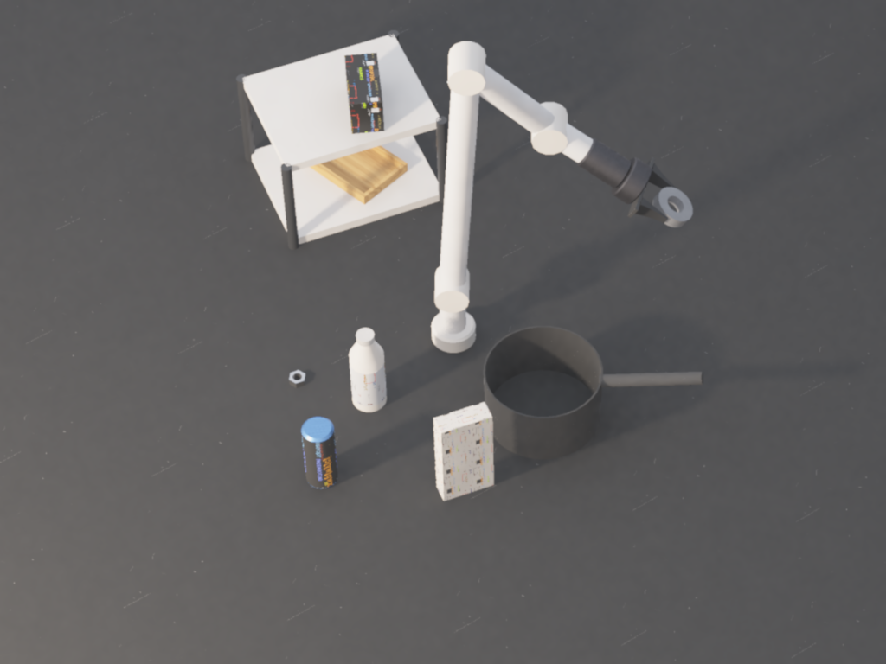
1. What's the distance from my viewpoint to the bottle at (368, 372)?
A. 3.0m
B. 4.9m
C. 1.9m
B. 4.9m
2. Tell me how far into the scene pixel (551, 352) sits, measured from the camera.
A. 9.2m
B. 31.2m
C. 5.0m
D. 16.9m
C. 5.0m
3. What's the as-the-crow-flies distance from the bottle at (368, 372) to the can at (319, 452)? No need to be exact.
0.2m.
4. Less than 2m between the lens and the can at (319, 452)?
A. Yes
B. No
B. No
